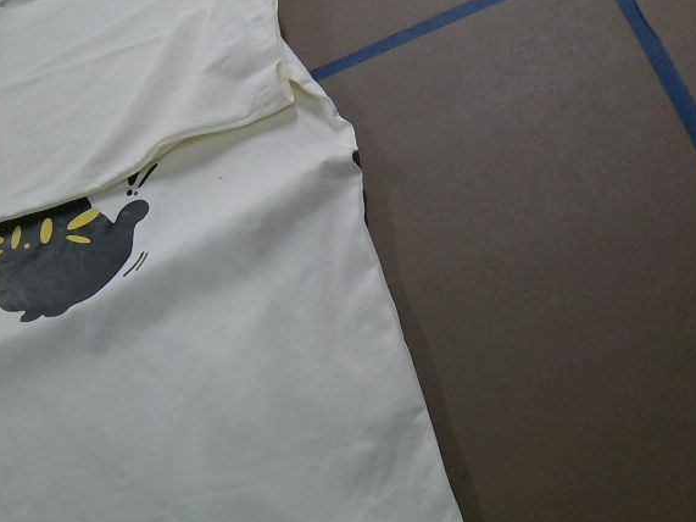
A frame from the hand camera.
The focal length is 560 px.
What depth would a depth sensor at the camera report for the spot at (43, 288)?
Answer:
400 millimetres.
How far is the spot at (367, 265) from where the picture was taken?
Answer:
327 millimetres.
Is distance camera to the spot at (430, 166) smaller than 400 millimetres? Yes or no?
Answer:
Yes.
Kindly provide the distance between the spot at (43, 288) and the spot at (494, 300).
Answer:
312 millimetres.
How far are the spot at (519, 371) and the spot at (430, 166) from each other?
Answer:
129 millimetres.
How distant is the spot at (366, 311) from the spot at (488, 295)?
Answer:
67 millimetres.
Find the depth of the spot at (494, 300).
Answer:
300 millimetres.
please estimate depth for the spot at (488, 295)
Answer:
302 millimetres.
